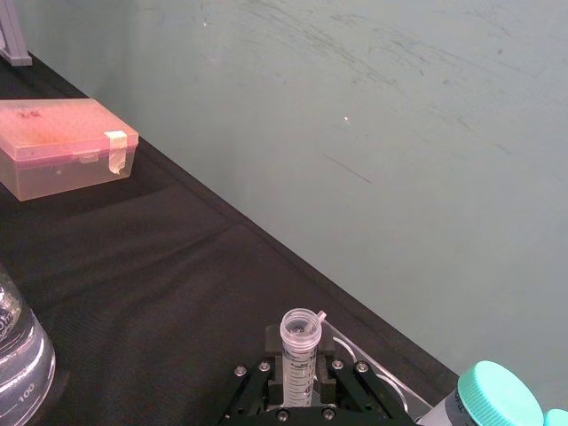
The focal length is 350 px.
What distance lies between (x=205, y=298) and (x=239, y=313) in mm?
32

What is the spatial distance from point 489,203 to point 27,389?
62.3 cm

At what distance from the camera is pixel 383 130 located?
0.63 metres

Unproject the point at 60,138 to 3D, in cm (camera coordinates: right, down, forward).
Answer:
(-19.8, -6.7, 30.9)

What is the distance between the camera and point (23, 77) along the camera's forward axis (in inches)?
18.02

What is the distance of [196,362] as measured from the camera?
256mm

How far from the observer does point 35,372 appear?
177 mm

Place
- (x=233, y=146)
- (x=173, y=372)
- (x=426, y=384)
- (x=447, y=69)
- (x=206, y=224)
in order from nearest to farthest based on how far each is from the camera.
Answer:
(x=173, y=372)
(x=426, y=384)
(x=206, y=224)
(x=447, y=69)
(x=233, y=146)

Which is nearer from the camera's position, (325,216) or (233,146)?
(325,216)

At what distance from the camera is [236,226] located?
394 millimetres

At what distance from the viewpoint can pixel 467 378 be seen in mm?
167

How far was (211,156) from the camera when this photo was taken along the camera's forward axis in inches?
33.67

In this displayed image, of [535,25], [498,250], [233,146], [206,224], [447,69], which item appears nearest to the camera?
[206,224]

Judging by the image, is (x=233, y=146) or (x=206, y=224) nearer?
(x=206, y=224)

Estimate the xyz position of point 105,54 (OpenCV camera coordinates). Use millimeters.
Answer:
(-476, -426, 928)

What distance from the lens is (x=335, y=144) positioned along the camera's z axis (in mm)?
681

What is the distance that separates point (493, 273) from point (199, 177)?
0.68m

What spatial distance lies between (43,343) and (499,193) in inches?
24.19

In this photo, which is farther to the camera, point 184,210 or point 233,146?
point 233,146

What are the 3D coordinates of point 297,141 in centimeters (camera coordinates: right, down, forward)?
(3.1, -14.9, 72.2)

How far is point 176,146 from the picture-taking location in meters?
0.91

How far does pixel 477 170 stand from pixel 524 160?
64 mm

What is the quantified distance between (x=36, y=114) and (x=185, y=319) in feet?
0.78
